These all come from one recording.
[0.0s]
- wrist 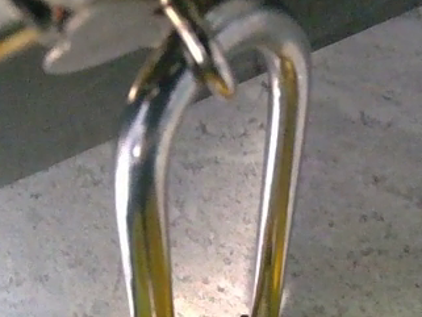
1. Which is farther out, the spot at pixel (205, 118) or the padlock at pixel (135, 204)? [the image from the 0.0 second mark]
the spot at pixel (205, 118)
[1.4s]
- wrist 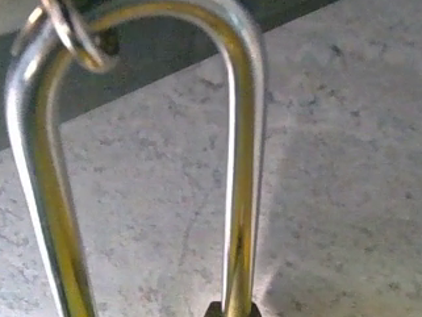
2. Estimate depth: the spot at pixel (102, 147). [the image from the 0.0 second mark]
10.3 cm
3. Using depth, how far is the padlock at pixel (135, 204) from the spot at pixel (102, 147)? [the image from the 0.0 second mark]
5.6 cm
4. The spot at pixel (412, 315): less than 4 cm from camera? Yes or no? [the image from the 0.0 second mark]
no
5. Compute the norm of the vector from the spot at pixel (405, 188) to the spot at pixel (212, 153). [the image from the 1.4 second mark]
3.5 cm
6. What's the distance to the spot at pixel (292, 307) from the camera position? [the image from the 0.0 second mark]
9.4 cm
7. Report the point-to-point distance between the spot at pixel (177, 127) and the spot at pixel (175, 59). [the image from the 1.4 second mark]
1.3 cm
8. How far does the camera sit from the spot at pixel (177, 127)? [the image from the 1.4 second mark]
10.0 cm
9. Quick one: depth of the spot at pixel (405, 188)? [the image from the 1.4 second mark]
8.5 cm
